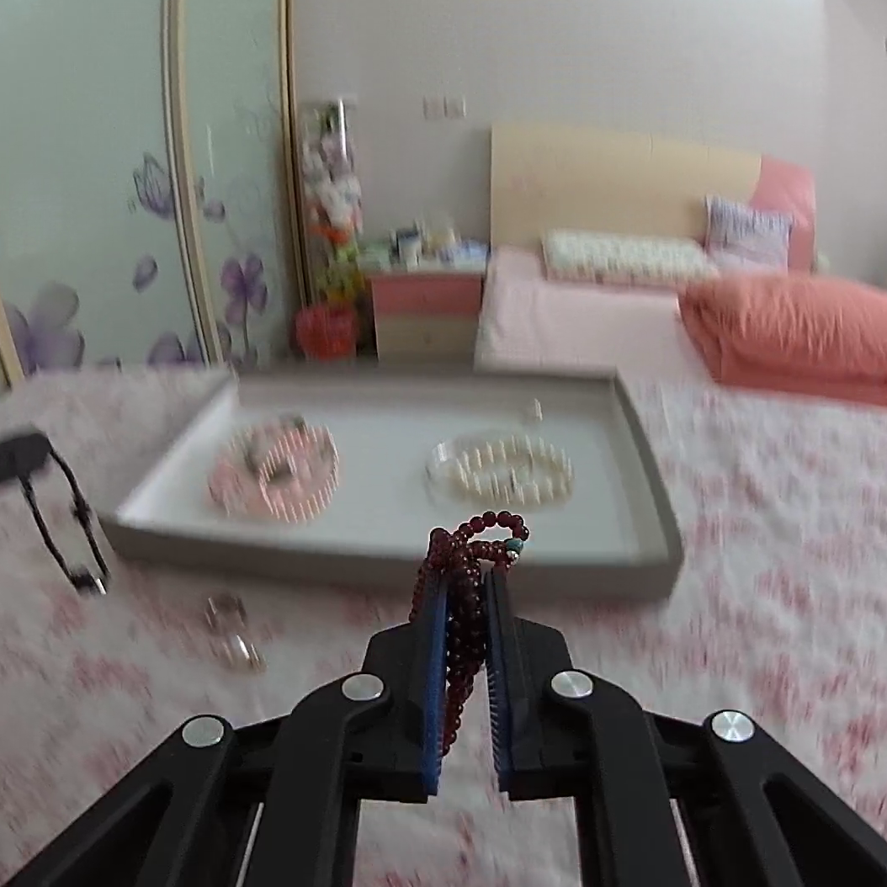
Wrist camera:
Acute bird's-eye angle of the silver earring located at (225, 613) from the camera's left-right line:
60°
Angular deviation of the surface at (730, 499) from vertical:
90°
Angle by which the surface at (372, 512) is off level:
1°
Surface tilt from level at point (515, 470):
5°
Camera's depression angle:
33°
